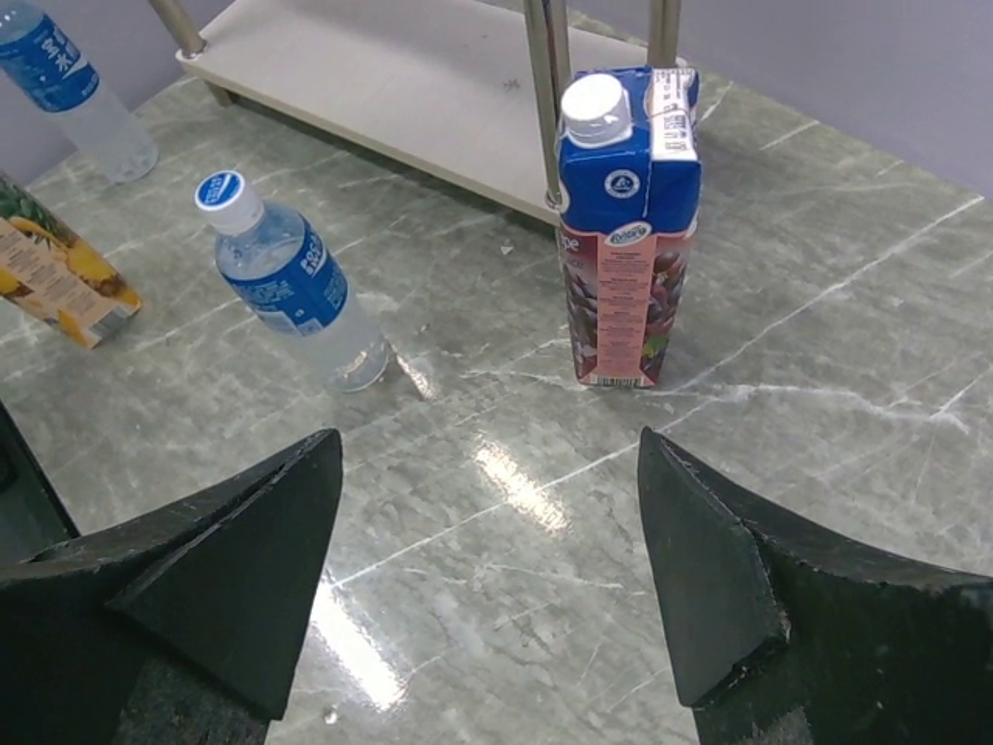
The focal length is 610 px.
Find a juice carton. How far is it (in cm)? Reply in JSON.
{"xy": [629, 163], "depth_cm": 27.7}
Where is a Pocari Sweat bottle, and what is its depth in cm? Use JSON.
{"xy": [270, 255], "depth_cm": 36.0}
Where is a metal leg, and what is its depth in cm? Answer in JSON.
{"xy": [556, 53], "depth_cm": 36.1}
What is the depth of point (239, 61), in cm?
62.7
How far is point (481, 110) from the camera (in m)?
0.539
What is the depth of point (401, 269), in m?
0.556
